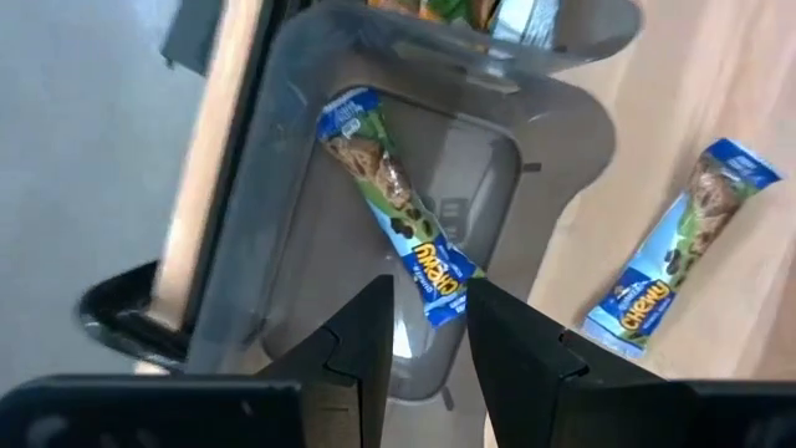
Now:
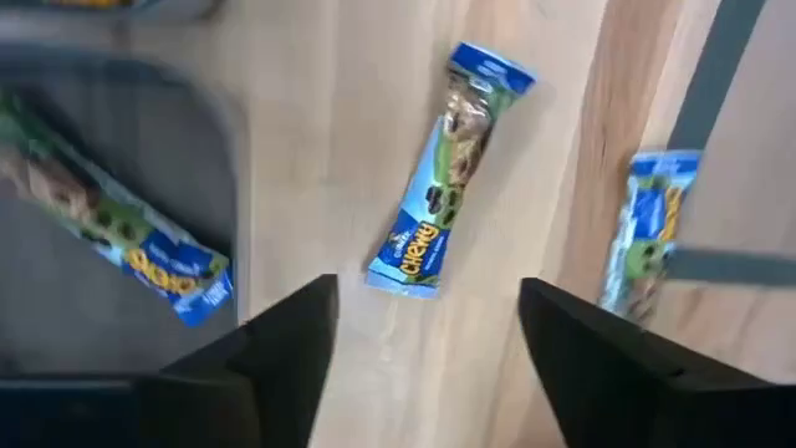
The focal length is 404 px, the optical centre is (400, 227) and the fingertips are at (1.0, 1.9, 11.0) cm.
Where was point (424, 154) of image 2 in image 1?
[658, 226]
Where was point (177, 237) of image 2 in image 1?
[450, 244]
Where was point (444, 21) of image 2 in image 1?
[696, 123]
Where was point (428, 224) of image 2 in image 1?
[662, 283]
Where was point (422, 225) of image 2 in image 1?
[656, 283]
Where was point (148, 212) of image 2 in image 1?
[435, 220]
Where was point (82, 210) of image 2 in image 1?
[405, 203]
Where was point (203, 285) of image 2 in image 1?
[459, 291]
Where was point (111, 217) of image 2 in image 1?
[420, 214]
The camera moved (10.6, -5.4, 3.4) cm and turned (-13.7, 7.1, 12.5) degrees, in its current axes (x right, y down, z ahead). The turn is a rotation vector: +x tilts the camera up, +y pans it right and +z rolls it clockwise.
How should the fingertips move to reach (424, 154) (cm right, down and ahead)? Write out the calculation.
In image 1: (658, 226)
Lens distortion: small
Corrected for the turn = (658, 226) rotated by (13.7, -7.1, -12.5) degrees = (586, 81)
Disparity in x = 586 − 424 = 162 px
Pixels from centre = 586 − 400 = 186 px
Depth = (focal length × move right − pixels from centre × move ahead) / disparity = (404 × 10.6 − 186 × 3.4) / 162 = (4282.4 − 632.4) / 162 = 3650 / 162 = 22.5 cm
Right of the camera = (x − centre x) × depth / focal length = (424 − 400) × 22.5 / 404 = 1.3 cm
Down from the camera = (y − centre y) × depth / focal length = (154 − 227) × 22.5 / 404 = -4.1 cm
Offset = (right, down, depth) − fingertips = (1.3, -4.1, 22.5) − (1.0, 1.9, 11.0) = (0.3, -6.0, 11.5) cm
If I closed now, would that point be between the fingertips? no
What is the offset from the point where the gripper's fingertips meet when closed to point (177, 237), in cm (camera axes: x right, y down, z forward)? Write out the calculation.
In image 1: (450, 244)
Lens distortion: small
Corrected for the turn = (450, 244) rotated by (13.7, -7.1, -12.5) degrees = (392, 141)
Disparity in x = 392 − 177 = 215 px
Pixels from centre = 392 − 400 = -8 px
Depth = (focal length × move right − pixels from centre × move ahead) / disparity = (404 × 10.6 − (-8) × 3.4) / 215 = (4282.4 − (-27.2)) / 215 = 4309.6 / 215 = 20.0 cm
Right of the camera ≈ -11.2 cm
Down from the camera ≈ 0.5 cm
Offset = (right, down, depth) − fingertips = (-11.2, 0.5, 20.0) − (1.0, 1.9, 11.0) = (-12.2, -1.4, 9.0) cm
If I closed now, would that point be between the fingertips? no
